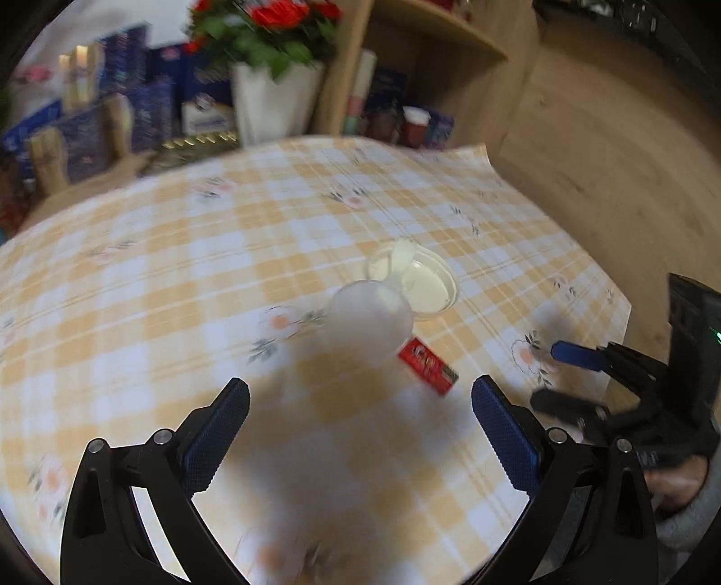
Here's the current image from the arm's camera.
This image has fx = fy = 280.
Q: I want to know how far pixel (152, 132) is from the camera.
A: 0.405 m
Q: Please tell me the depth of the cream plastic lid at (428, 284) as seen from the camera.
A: 0.269 m
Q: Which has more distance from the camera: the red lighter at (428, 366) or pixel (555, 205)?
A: Pixel (555, 205)
